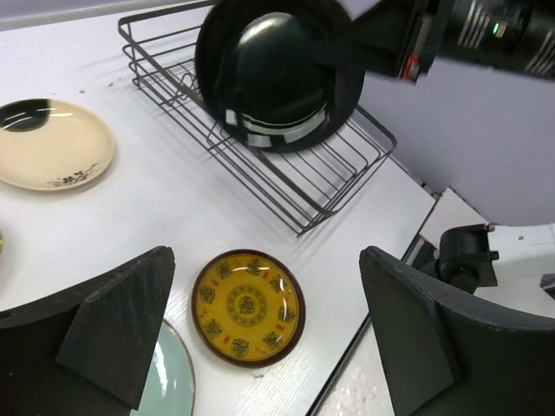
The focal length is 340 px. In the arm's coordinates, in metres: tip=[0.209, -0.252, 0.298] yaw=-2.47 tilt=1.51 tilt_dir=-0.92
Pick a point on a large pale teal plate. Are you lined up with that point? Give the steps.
Large pale teal plate: at (168, 394)
Spot straight below the gripper: (179, 368)
Gap right in the image ≈ -0.005 m
Gap up in the image ≈ -0.024 m
Image right, in the arm's axes = (cos(yaw), sin(yaw)) = (cos(-2.47), sin(-2.47)) = (-0.783, -0.622)
Image up, in the arm's axes = (-sin(yaw), cos(yaw)) = (0.622, -0.783)
Move = gap right × image right + gap up × image up = -0.005 × (-0.783, -0.622) + (-0.024) × (0.622, -0.783) = (-0.011, 0.022) m
Goal = tip + move = (0.209, -0.252) + (-0.011, 0.022) = (0.198, -0.230) m
Length of the move = √((-0.011)² + 0.022²) = 0.025 m
Lined up (within 0.02 m)? 0.025 ≥ 0.02, so no
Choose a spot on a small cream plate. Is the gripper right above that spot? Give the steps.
Small cream plate: at (56, 146)
Spot straight below the gripper: (179, 368)
Gap right in the image ≈ -0.203 m
Gap up in the image ≈ 0.260 m
Image right, in the arm's axes = (cos(yaw), sin(yaw)) = (cos(-2.47), sin(-2.47)) = (-0.783, -0.622)
Image up, in the arm's axes = (-sin(yaw), cos(yaw)) = (0.622, -0.783)
Move = gap right × image right + gap up × image up = -0.203 × (-0.783, -0.622) + 0.260 × (0.622, -0.783) = (0.321, -0.077) m
Goal = tip + move = (0.209, -0.252) + (0.321, -0.077) = (0.530, -0.329) m
Length of the move = √(0.321² + (-0.077)²) = 0.330 m
Lined up (within 0.02 m)? 0.330 ≥ 0.02, so no
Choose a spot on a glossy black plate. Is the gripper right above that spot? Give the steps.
Glossy black plate: at (280, 103)
Spot straight below the gripper: (179, 368)
Gap right in the image ≈ 0.031 m
Gap up in the image ≈ 0.190 m
Image right, in the arm's axes = (cos(yaw), sin(yaw)) = (cos(-2.47), sin(-2.47)) = (-0.783, -0.622)
Image up, in the arm's axes = (-sin(yaw), cos(yaw)) = (0.622, -0.783)
Move = gap right × image right + gap up × image up = 0.031 × (-0.783, -0.622) + 0.190 × (0.622, -0.783) = (0.094, -0.168) m
Goal = tip + move = (0.209, -0.252) + (0.094, -0.168) = (0.303, -0.420) m
Length of the move = √(0.094² + (-0.168)²) = 0.193 m
Lined up (within 0.02 m)? 0.193 ≥ 0.02, so no
